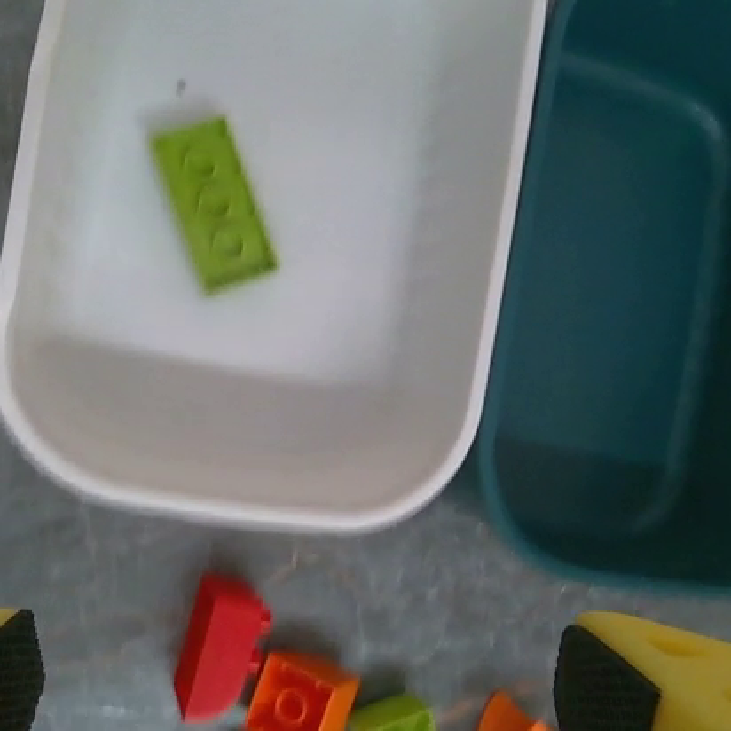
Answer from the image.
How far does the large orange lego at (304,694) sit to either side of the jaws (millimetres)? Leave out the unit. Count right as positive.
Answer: 3
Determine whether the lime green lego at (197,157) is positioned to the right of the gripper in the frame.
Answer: nope
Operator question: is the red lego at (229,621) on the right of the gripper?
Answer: nope
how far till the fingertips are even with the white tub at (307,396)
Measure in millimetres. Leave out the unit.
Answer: 191
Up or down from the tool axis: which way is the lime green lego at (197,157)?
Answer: up
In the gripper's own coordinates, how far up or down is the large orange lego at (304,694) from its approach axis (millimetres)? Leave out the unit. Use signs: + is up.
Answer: -158
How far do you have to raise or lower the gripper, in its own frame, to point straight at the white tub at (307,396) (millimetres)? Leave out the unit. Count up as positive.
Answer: -59
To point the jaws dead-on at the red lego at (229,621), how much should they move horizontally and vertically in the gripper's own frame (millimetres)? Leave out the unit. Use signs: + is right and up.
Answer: [-25, -117]
